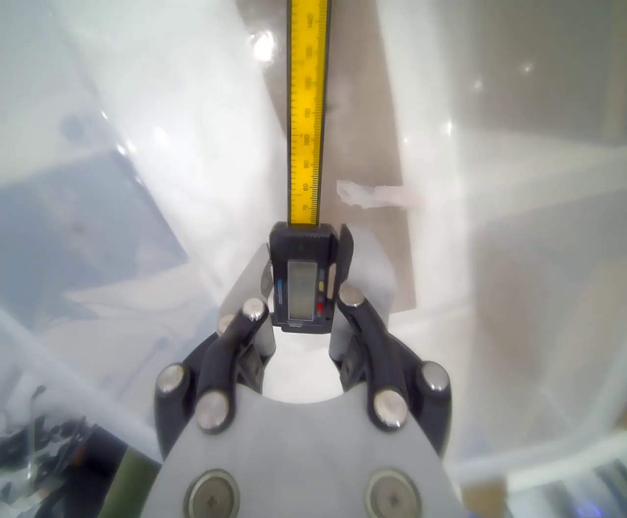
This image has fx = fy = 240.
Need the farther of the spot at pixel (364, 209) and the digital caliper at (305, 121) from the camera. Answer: The spot at pixel (364, 209).
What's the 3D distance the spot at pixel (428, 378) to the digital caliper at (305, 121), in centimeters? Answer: 9.8 cm.
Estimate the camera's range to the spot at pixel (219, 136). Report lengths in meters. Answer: 0.125 m.
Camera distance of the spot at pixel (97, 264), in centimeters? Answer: 16.9 cm.
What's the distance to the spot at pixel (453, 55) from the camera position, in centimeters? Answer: 10.4 cm.
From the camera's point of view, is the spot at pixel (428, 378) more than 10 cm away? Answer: No.
